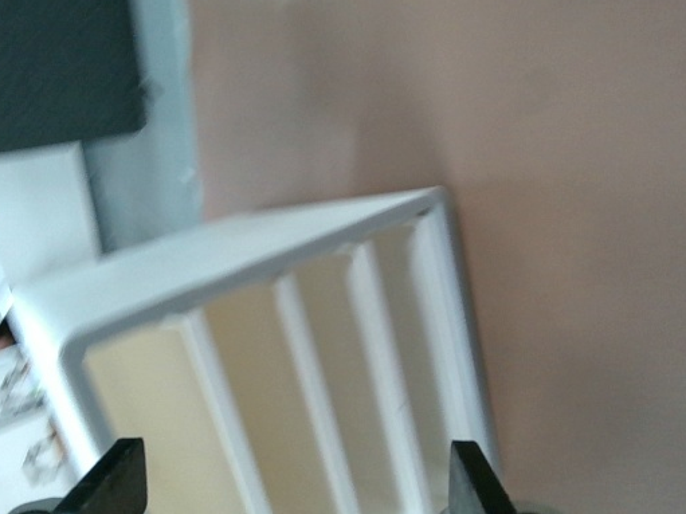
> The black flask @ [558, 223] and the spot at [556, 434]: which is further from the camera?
This photo doesn't show any black flask.
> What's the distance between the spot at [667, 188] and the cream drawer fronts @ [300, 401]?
25.5 cm
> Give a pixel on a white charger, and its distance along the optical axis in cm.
I don't see a white charger.
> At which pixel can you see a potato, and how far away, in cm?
This image doesn't seem to have a potato in it.
